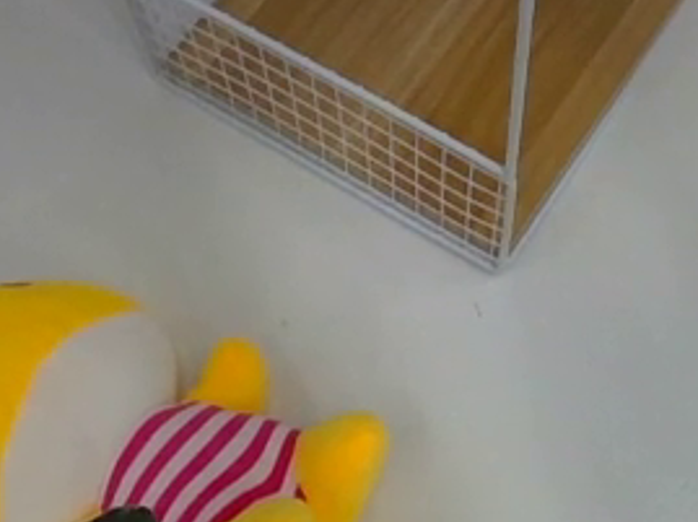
<question>Where in the image do you see a yellow toy, and how far from the camera (in centimeters)? (Use "absent" if it's out of view.)</question>
<answer>89,440, 36 centimetres</answer>
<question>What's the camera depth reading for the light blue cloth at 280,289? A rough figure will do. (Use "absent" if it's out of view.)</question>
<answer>absent</answer>
